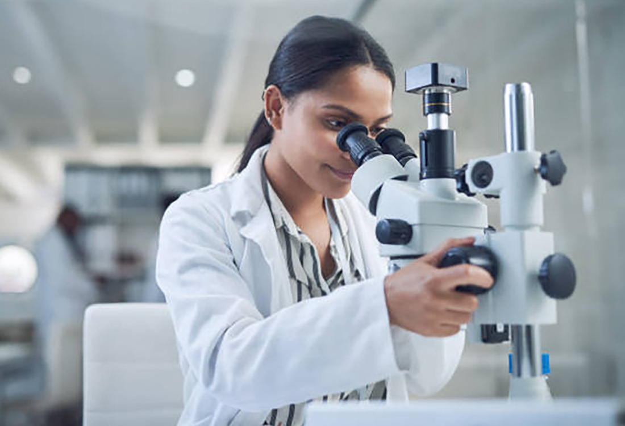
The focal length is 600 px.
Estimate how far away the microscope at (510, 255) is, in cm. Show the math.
Endpoints: (406, 77), (551, 395)
Physical size ≈ 38.0 cm
Size in the image = √((551 - 406)² + (395 - 77)²) = 349 px
Distance = focal length × physical size / size in the image = 600 × 38.0 / 349 = 65.3 cm
